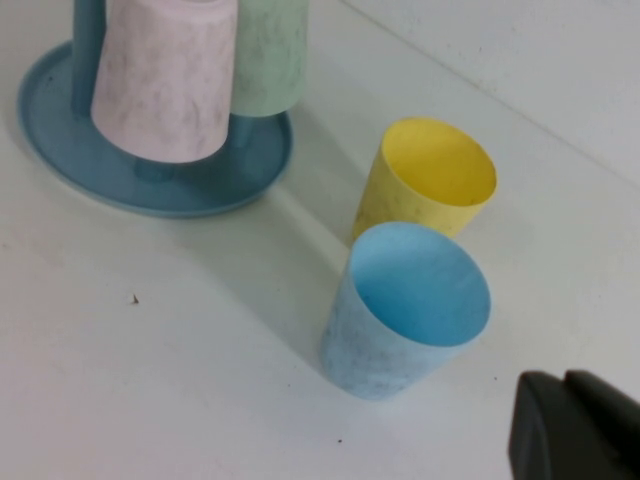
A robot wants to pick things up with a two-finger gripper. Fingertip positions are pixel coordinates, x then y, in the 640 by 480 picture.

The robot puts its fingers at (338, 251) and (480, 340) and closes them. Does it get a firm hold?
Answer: Yes

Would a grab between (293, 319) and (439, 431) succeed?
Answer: No

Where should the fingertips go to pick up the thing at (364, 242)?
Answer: [[332, 259], [471, 363]]

